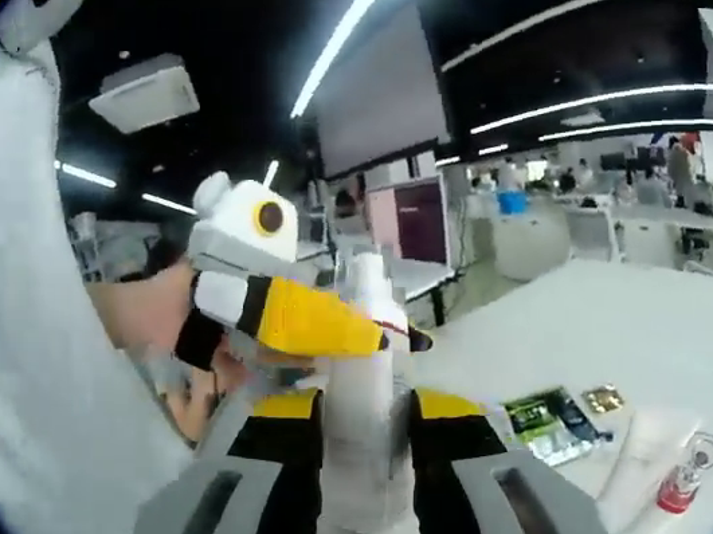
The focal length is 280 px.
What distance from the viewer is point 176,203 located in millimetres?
5026

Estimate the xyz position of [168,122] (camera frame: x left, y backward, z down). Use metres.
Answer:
(2.347, -2.638, -1.781)

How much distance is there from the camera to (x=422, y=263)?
75.8 cm

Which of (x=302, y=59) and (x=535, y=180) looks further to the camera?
(x=535, y=180)

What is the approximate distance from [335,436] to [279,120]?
4.040 metres

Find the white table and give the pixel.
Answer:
(641, 332)

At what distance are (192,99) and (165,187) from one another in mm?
3164

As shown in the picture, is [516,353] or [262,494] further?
[516,353]

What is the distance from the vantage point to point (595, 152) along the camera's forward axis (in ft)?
10.735

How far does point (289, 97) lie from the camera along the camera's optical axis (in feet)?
9.595

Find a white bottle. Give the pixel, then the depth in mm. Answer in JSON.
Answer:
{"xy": [367, 462], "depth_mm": 83}

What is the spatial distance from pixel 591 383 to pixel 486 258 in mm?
3467

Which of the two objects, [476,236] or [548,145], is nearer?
[476,236]

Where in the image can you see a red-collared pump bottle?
(681, 474)

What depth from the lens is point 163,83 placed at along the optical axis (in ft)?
5.243

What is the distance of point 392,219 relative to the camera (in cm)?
84.1

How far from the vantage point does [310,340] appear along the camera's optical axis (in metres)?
0.096

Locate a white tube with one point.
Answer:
(635, 462)

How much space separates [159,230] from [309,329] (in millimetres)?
6014

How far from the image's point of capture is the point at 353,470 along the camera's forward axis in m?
0.083

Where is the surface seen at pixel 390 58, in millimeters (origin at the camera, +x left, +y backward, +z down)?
(-76, -551, -504)
